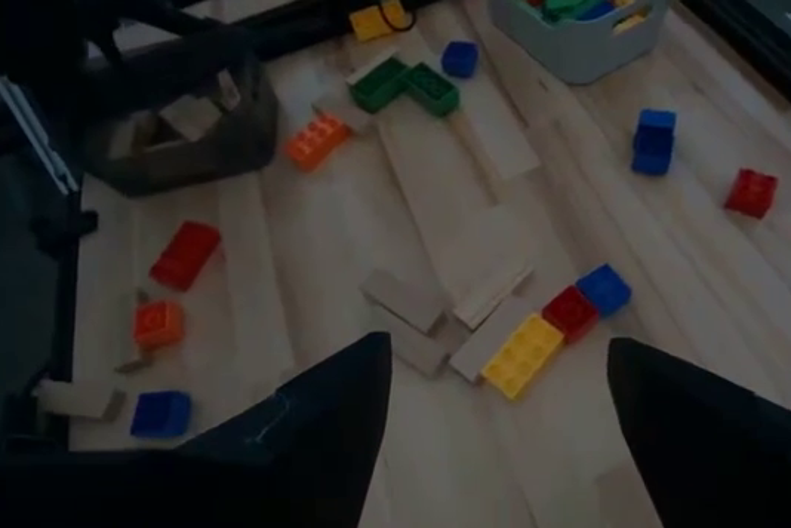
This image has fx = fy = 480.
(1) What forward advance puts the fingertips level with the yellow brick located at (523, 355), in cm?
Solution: That'd be 22.1 centimetres.
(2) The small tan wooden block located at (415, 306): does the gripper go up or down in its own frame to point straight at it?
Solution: Move the gripper down.
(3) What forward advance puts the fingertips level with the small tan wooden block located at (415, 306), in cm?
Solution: That'd be 26.6 centimetres.
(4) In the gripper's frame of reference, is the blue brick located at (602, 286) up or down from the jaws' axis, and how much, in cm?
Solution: It's 9.1 centimetres down in the gripper's frame.
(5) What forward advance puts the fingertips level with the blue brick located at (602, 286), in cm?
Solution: That'd be 25.5 centimetres.
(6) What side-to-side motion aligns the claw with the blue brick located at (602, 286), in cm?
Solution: Approximately 10.1 centimetres to the right.
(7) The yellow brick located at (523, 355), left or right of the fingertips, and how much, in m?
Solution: Roughly 0.037 metres to the right.
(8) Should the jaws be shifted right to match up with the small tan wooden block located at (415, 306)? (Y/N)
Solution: N.
